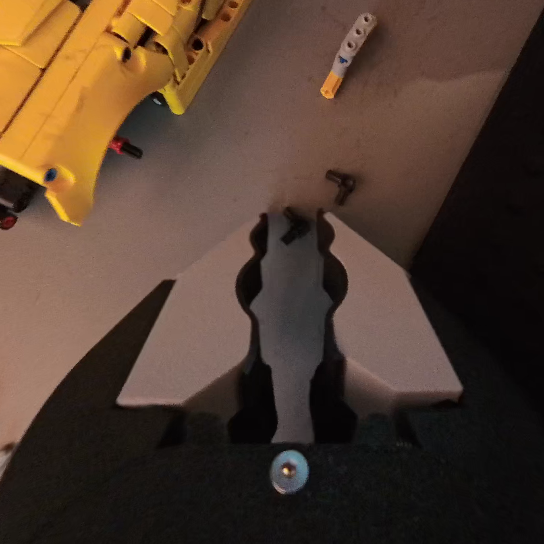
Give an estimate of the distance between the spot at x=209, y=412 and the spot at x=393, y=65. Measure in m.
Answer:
Approx. 0.184 m
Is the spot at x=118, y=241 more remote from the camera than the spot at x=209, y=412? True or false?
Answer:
True
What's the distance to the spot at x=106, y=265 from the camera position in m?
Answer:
Approx. 0.152 m
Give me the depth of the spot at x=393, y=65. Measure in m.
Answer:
Approx. 0.161 m
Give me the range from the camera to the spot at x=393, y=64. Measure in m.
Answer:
Approx. 0.161 m
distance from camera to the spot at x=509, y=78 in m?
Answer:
Approx. 0.160 m
